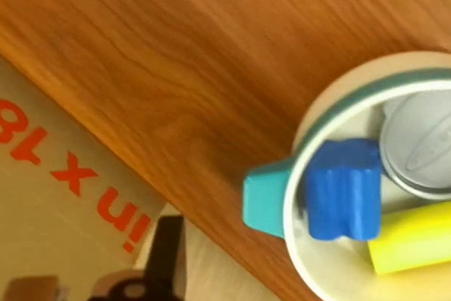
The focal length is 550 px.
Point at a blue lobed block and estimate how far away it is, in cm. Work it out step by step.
Location: (343, 172)
Edge pixels: (343, 140), (343, 236)
Apparent size = 236 - 140 = 96 px
True size ≈ 4.8 cm
Depth = focal length * true size / apparent size = 550 * 4.8 / 96 = 27.5 cm
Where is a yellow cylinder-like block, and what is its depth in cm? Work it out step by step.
Location: (433, 233)
Edge pixels: (424, 206), (435, 263)
Apparent size = sqrt((435 - 424)^2 + (263 - 206)^2) = 58 px
True size ≈ 3.0 cm
Depth = focal length * true size / apparent size = 550 * 3.0 / 58 = 28.4 cm
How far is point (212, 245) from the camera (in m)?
0.36
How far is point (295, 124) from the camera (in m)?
0.29
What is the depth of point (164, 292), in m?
0.12
